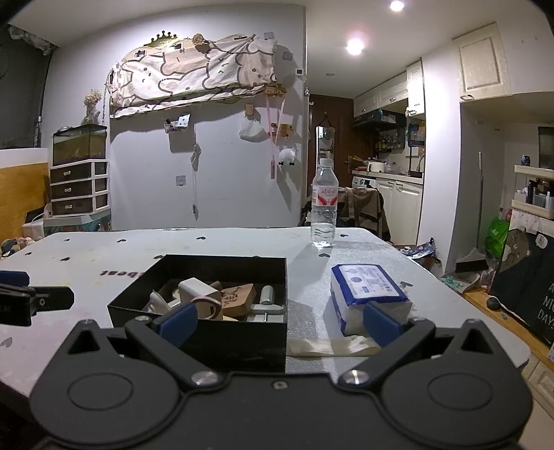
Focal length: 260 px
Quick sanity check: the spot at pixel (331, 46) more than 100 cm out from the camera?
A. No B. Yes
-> B
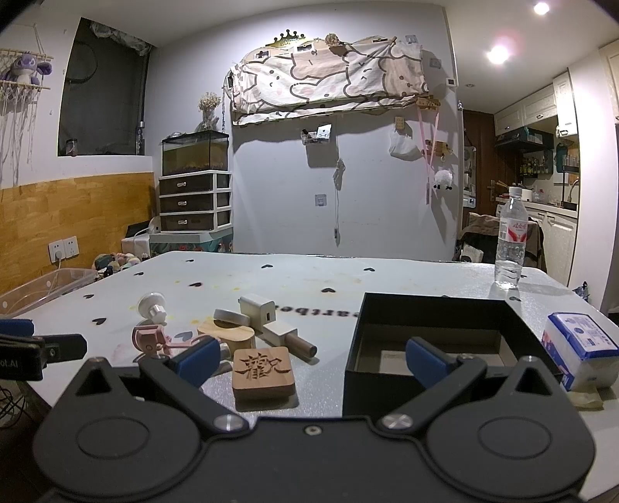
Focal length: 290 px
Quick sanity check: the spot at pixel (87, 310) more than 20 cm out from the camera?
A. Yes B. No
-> A
